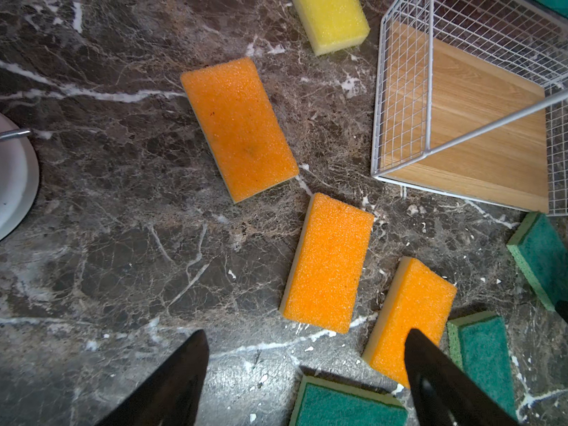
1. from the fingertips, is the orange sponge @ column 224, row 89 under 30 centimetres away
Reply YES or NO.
YES
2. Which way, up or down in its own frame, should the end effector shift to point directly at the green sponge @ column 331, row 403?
down
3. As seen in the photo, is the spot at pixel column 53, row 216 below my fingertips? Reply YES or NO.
NO
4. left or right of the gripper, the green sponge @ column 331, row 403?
right
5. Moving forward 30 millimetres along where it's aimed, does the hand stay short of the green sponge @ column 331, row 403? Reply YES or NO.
YES
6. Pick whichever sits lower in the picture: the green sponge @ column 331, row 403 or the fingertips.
the green sponge @ column 331, row 403
